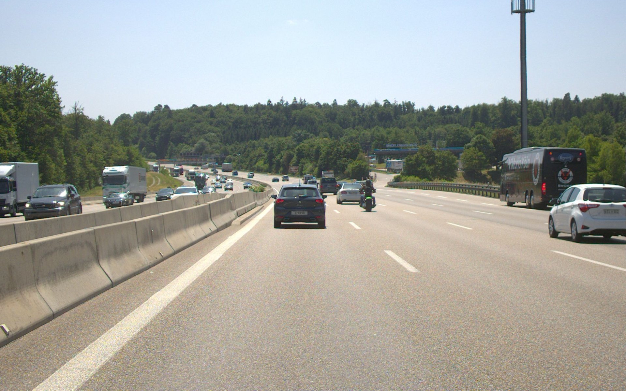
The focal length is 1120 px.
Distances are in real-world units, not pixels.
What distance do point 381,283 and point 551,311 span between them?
388 centimetres

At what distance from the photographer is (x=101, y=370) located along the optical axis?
28.9ft

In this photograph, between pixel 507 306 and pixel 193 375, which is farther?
pixel 507 306

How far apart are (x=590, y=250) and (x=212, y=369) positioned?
57.7 feet

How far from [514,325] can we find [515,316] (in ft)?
2.54

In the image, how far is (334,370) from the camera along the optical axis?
8838mm

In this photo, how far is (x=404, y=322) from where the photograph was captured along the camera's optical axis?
1194 centimetres

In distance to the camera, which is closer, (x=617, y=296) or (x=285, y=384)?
(x=285, y=384)

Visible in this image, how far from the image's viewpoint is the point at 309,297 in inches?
566

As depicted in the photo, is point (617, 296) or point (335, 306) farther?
point (617, 296)

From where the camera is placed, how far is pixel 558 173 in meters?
61.0

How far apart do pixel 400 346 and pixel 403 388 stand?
6.71 ft

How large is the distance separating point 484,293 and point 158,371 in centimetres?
719

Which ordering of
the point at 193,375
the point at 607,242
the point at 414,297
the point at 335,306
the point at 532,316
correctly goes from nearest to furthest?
the point at 193,375 → the point at 532,316 → the point at 335,306 → the point at 414,297 → the point at 607,242

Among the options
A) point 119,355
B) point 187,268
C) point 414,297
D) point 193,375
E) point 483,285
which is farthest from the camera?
point 187,268

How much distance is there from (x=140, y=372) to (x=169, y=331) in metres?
2.31

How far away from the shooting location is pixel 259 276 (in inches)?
685

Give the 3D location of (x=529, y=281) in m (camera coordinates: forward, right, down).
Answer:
(17.02, 3.32, 1.36)

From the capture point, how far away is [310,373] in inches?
345

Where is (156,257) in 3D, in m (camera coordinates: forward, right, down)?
(18.86, -2.61, 1.11)

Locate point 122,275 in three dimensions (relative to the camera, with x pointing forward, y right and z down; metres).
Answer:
(15.46, -2.61, 1.15)

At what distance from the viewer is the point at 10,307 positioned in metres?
10.4

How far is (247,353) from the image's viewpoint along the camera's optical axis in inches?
382
